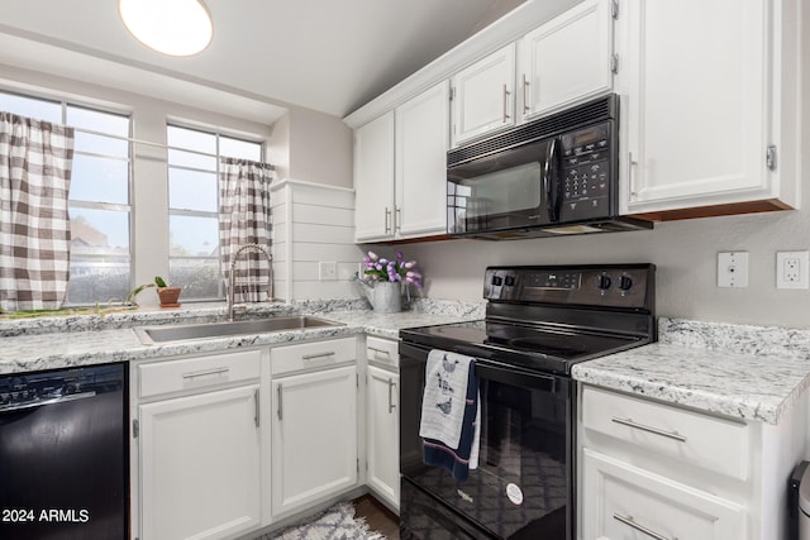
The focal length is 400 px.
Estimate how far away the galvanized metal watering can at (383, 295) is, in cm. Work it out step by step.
Endpoints: (385, 281), (385, 313)
Actual size ~ 20.4 cm
Apparent size = 313 - 281 = 32 px
Depth = focal length * actual size / apparent size = 400 * 20.4 / 32 = 255.0 cm
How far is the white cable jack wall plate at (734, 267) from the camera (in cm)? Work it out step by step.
Endpoints: (733, 251), (733, 287)
Actual size ~ 12.5 cm
Apparent size = 287 - 251 = 36 px
Depth = focal length * actual size / apparent size = 400 * 12.5 / 36 = 138.9 cm
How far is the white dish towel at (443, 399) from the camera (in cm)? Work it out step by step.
Endpoints: (456, 353), (446, 446)
Actual size ~ 35.2 cm
Apparent size = sqrt((456 - 446)**2 + (446 - 353)**2) = 94 px
Depth = focal length * actual size / apparent size = 400 * 35.2 / 94 = 149.8 cm
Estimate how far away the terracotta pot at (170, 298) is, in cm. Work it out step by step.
Endpoints: (156, 291), (181, 291)
Actual size ~ 13.5 cm
Apparent size = 181 - 156 = 25 px
Depth = focal length * actual size / apparent size = 400 * 13.5 / 25 = 216.0 cm
